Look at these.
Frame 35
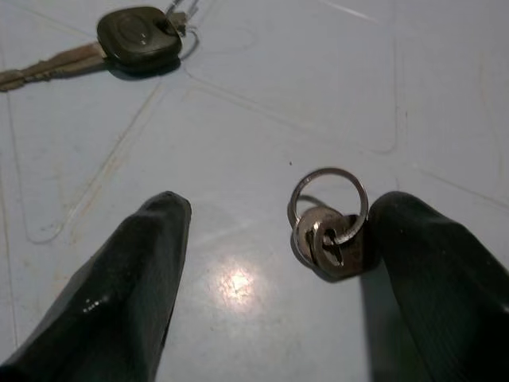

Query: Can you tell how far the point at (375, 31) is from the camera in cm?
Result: 18.2
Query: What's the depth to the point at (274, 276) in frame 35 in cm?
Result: 10.0
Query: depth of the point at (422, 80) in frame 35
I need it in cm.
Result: 16.3
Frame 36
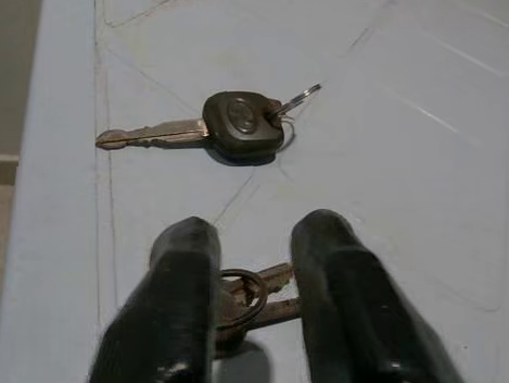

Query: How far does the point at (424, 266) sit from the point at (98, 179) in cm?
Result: 12.7
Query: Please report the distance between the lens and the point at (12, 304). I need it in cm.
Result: 11.6
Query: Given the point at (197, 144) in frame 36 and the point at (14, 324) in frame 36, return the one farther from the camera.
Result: point at (197, 144) in frame 36
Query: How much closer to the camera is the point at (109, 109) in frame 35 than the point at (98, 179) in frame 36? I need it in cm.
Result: 3.1
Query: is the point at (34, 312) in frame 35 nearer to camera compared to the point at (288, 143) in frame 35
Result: Yes
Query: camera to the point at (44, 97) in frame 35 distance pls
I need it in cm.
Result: 12.2
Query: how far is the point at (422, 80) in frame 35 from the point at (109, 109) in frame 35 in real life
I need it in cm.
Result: 14.9
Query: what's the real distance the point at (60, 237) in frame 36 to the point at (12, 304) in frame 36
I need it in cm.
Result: 2.6
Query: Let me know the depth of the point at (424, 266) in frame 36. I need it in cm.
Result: 17.1
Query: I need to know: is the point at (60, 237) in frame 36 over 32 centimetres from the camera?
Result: No
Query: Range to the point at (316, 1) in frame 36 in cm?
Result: 31.9
